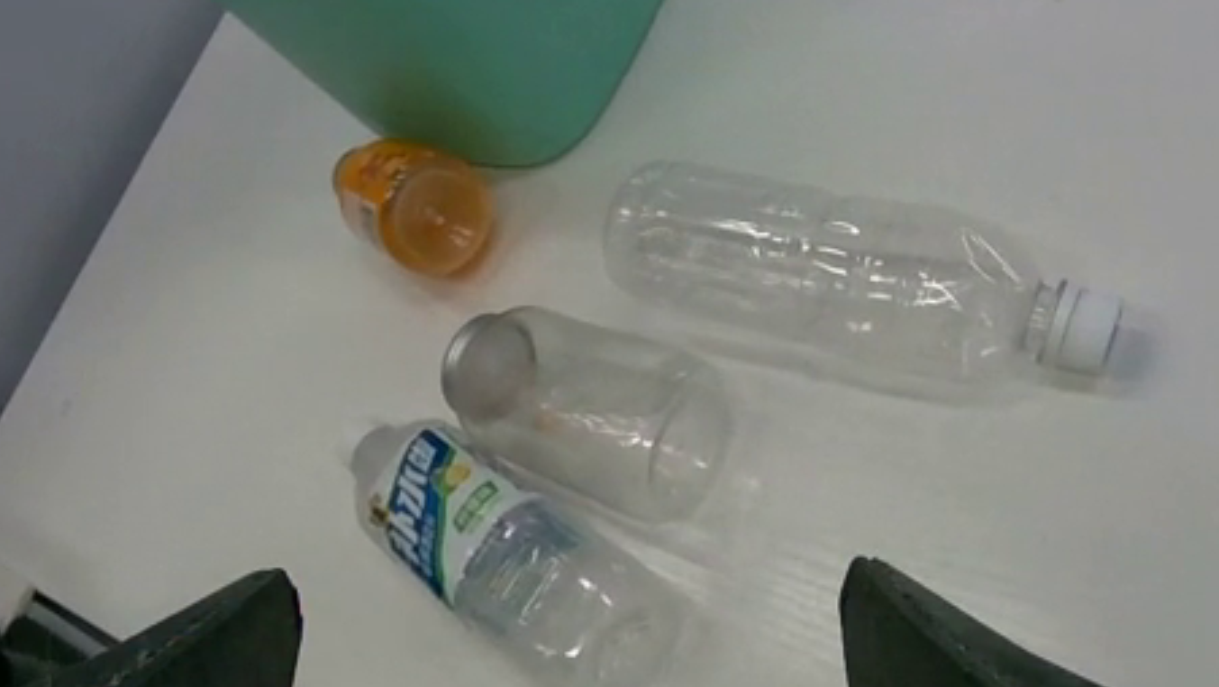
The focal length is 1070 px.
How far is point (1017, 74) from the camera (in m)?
0.477
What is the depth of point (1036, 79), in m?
0.472
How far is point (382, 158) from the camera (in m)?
0.559
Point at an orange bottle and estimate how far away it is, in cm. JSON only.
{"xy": [417, 198], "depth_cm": 55.0}
